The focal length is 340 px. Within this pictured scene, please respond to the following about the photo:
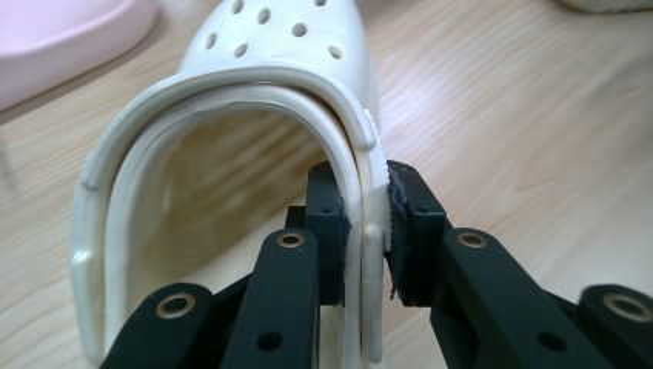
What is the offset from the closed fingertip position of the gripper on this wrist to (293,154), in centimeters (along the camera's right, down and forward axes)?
(-3.1, -2.7, 9.8)

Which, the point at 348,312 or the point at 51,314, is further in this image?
the point at 51,314

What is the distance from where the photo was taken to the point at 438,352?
18.4 centimetres

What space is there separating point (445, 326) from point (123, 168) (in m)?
0.09

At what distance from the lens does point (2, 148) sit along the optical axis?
20.1cm

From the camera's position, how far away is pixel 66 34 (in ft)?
0.67

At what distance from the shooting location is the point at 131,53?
0.23 m

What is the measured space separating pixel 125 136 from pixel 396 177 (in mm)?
77

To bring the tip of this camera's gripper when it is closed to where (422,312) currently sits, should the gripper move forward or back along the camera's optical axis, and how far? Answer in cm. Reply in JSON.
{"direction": "forward", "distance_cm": 7.7}

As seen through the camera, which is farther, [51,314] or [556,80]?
[556,80]

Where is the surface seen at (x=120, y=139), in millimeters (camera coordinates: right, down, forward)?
(-57, -13, 91)

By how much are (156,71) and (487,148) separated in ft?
0.77

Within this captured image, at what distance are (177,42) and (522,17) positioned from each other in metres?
0.27

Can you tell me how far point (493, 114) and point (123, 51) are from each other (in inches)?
10.41

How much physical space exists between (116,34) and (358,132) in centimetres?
21.3

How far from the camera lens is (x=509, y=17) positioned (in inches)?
10.70

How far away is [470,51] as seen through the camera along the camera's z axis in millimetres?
256

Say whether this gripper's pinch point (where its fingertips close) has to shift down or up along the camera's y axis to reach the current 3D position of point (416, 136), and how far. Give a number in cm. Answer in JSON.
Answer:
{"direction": "up", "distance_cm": 4.1}

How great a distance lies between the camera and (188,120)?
0.09 meters

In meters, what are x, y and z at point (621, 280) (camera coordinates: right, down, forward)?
(0.184, 0.060, 0.207)

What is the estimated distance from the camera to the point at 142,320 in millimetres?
56

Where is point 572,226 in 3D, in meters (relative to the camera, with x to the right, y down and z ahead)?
(0.160, 0.027, 0.216)

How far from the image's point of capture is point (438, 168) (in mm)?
221

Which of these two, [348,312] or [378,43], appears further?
[378,43]

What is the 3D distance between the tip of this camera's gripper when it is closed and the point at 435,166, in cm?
12.6

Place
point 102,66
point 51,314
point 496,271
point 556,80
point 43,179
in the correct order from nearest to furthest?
point 496,271, point 51,314, point 43,179, point 102,66, point 556,80

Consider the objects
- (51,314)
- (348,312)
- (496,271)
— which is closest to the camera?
(496,271)
